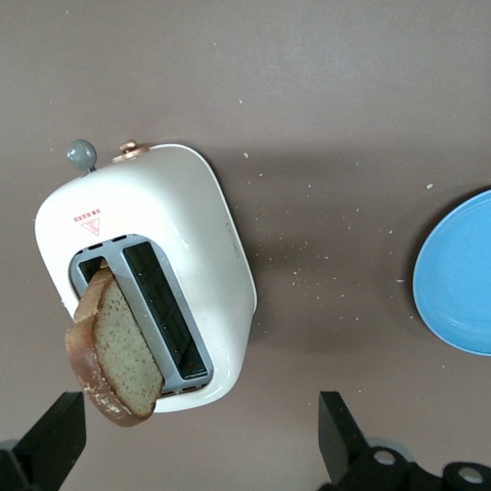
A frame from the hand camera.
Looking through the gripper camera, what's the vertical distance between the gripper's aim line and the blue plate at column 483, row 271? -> Up 0.015m.
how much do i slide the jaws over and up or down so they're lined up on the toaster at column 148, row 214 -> Left 0.049m, up 0.077m.
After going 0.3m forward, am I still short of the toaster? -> No.
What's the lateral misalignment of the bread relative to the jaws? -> Left 0.073m.
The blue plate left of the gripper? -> No.
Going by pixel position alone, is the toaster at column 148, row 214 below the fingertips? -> No.
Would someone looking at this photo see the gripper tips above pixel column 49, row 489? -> Yes.
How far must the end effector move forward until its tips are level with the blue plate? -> 0.271m.
